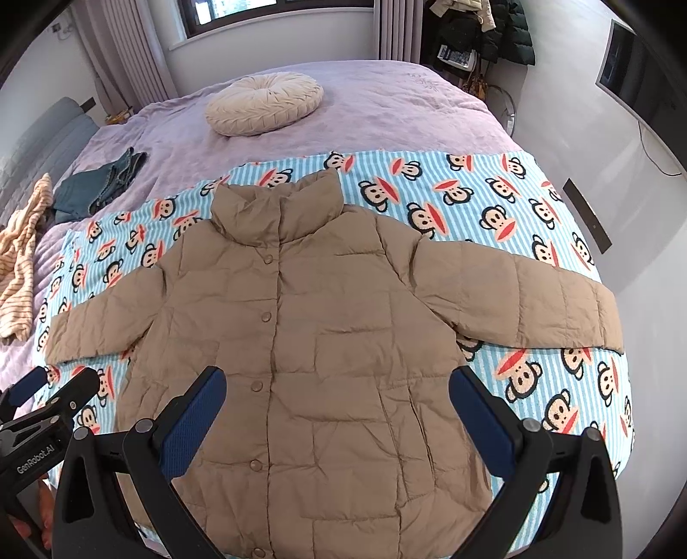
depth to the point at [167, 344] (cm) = 34.9
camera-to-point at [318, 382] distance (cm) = 30.7
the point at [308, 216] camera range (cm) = 39.9
